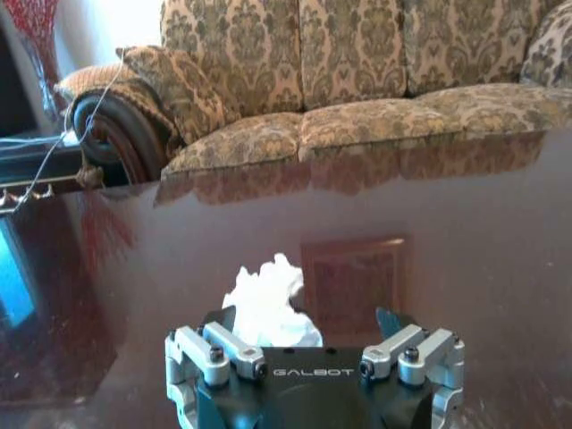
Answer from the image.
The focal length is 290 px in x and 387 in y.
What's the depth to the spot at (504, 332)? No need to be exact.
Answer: 23 cm.
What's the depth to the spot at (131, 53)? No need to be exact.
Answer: 113 cm.
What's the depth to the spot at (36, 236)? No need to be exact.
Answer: 52 cm.
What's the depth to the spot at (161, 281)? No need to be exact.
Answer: 36 cm.
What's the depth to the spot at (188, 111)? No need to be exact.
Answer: 116 cm.
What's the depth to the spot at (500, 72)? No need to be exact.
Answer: 136 cm.
